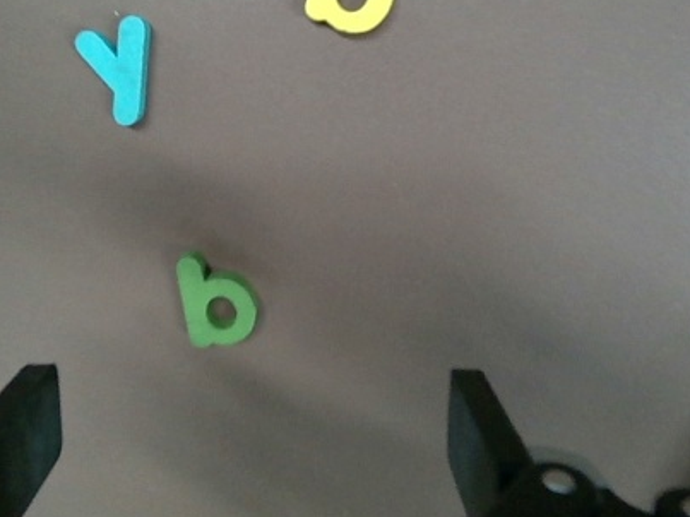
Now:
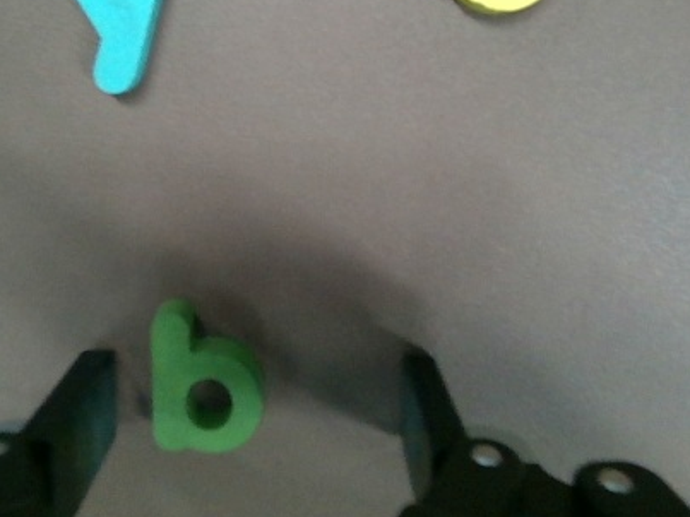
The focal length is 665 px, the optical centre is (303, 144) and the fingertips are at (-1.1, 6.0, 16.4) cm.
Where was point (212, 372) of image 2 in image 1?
[220, 292]
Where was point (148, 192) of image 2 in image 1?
[159, 184]
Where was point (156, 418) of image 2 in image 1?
[189, 327]
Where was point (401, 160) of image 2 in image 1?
[318, 137]
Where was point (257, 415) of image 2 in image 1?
[254, 314]
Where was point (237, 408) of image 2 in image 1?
[240, 312]
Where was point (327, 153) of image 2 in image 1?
[271, 140]
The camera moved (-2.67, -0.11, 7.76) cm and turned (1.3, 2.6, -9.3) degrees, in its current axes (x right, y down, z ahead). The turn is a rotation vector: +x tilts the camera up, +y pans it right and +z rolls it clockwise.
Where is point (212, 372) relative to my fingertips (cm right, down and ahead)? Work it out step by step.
Match in image 1: (220, 292)
Lens distortion: small
Corrected for the turn = (220, 292) rotated by (-1.3, -2.6, 9.3) degrees = (164, 291)
Shift in y = 291 − 372 = -81 px
Pixels from centre = 291 − 144 = 147 px
Depth = (focal length × move down − pixels from centre × move ahead) / shift = (665 × (-0.11) − 147 × 7.76) / (-81) = (-73.15 − 1140.72) / (-81) = -1213.87 / (-81) = 15.0 cm
Right of the camera = (x − centre x) × depth / focal length = (212 − 303) × 15.0 / 665 = -2.1 cm
Down from the camera = (y − centre y) × depth / focal length = (372 − 144) × 15.0 / 665 = 5.1 cm
From the fingertips = (right, down, depth) − fingertips = (-2.1, 5.1, 15.0) − (-1.1, 6.0, 16.4) = (-1.0, -0.9, -1.4) cm
Between the fingers? maybe
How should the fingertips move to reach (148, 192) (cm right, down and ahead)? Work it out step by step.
Match in image 1: (159, 184)
Lens distortion: small
Corrected for the turn = (159, 184) rotated by (-1.3, -2.6, 9.3) degrees = (121, 173)
Shift in x = 121 − 148 = -27 px
Pixels from centre = 121 − 303 = -182 px
Depth = (focal length × move right − pixels from centre × move ahead) / shift = (665 × (-2.67) − (-182) × 7.76) / (-27) = (-1775.55 − (-1412.32)) / (-27) = -363.23 / (-27) = 13.5 cm
Right of the camera = (x − centre x) × depth / focal length = (148 − 303) × 13.5 / 665 = -3.1 cm
Down from the camera = (y − centre y) × depth / focal length = (192 − 144) × 13.5 / 665 = 1.0 cm
From the fingertips = (right, down, depth) − fingertips = (-3.1, 1.0, 13.5) − (-1.1, 6.0, 16.4) = (-2.0, -5.0, -2.9) cm
Between the fingers? no
